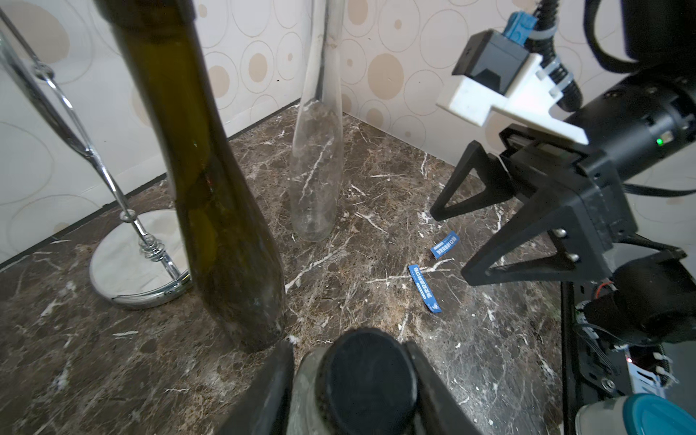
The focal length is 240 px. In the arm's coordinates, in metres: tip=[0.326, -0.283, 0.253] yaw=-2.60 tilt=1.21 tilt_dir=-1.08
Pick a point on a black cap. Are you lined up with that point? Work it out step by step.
Black cap: at (370, 379)
Where the gripper would land if it went straight down: (345, 354)
Error right in the image ≈ 0.003 m
Error up in the image ≈ -0.013 m
Image right, in the arm's axes = (cos(yaw), sin(yaw)) = (cos(-2.60), sin(-2.60)) = (-0.857, -0.516)
Image up, in the arm's axes = (-sin(yaw), cos(yaw)) = (0.516, -0.857)
Move = error right * image right + error up * image up = 0.003 * (-0.857, -0.516) + (-0.013) * (0.516, -0.857) = (-0.009, 0.010) m
Goal = tip + move = (0.326, -0.283) + (-0.009, 0.010) = (0.317, -0.273) m
Distance to move = sqrt((-0.009)^2 + 0.010^2) = 0.013 m
Lined up (within 0.02 m)? 0.013 < 0.02, so yes
